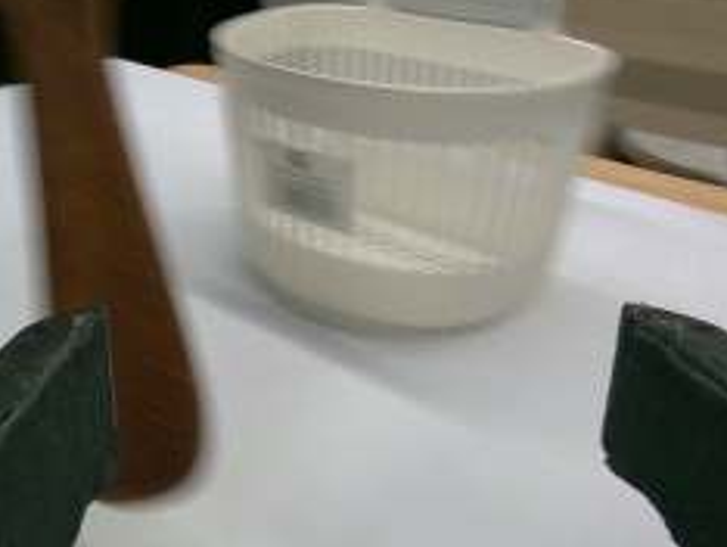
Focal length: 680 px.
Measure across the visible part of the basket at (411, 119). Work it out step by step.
Actual span ~ 15.1 cm
Edges: (239, 204), (600, 100)
Span in pixels = sqrt((600 - 239)**2 + (204 - 100)**2) = 376 px
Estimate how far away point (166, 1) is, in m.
1.294
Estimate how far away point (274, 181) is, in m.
0.278
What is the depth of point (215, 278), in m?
0.315
